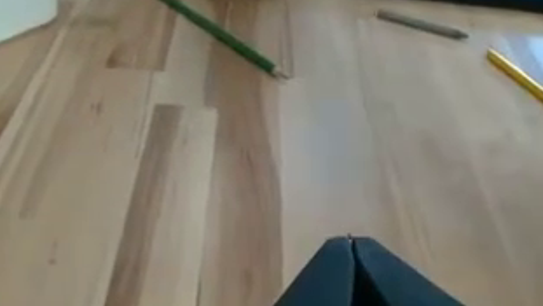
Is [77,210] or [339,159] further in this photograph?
[339,159]

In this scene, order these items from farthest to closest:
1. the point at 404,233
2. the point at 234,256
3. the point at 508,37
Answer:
the point at 508,37 > the point at 404,233 > the point at 234,256

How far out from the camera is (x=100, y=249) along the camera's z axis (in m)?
0.301

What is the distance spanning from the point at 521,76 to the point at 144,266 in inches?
14.11

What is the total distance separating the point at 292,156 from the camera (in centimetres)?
37.5

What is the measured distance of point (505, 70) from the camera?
49.0cm

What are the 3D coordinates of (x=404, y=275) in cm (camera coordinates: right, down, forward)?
(2.0, 1.9, 8.6)

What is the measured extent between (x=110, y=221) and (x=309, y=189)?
11.9 centimetres

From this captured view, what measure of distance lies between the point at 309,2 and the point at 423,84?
154 millimetres

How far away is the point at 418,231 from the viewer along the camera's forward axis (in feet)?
1.097

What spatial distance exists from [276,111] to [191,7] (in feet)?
0.526

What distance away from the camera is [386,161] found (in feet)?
1.249

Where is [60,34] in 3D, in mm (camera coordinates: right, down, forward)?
(-166, -93, 456)

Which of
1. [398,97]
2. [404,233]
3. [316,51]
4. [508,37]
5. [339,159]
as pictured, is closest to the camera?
[404,233]

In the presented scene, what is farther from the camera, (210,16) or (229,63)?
(210,16)

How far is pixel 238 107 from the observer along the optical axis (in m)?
0.409

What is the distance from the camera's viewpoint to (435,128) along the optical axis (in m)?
0.415

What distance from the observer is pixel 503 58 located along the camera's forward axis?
0.497 meters

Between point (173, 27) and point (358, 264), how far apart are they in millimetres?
426

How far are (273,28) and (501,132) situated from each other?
0.213 m

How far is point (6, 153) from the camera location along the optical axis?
34.9cm

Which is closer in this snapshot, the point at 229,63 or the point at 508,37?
the point at 229,63

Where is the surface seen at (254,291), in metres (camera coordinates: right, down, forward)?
(-0.008, 0.071, 0.291)
